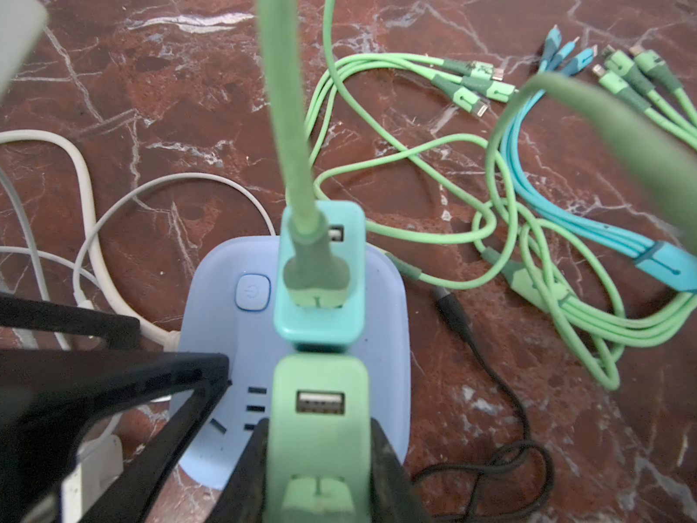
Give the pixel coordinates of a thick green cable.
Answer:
[281, 113]

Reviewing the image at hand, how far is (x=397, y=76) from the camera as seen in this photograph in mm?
211

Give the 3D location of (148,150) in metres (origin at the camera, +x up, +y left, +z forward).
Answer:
(0.070, 0.134, 0.183)

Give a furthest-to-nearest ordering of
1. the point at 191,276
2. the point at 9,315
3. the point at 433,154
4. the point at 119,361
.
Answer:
1. the point at 433,154
2. the point at 191,276
3. the point at 9,315
4. the point at 119,361

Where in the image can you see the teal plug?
(356, 290)

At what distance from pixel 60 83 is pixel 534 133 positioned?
0.333m

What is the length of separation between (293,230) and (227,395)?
0.087m

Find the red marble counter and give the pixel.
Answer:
[178, 68]

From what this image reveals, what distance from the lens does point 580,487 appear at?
0.472ft

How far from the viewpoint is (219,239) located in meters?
0.168

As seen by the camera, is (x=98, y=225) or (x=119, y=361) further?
(x=98, y=225)

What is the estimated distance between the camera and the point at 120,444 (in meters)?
0.131

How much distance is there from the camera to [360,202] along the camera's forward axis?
180 mm

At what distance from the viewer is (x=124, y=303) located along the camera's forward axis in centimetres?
14.8

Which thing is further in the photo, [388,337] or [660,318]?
[660,318]

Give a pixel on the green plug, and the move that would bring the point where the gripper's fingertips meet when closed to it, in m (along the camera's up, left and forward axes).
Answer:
(319, 375), offset (0.023, -0.005, -0.017)

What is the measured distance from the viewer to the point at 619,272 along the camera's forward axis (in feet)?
0.577

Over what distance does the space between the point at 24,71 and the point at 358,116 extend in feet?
0.848

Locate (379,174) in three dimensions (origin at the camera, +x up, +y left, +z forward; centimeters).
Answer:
(5.0, -1.7, 18.6)

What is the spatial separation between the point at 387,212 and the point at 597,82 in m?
0.165

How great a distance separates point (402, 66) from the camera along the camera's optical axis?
20.9 cm
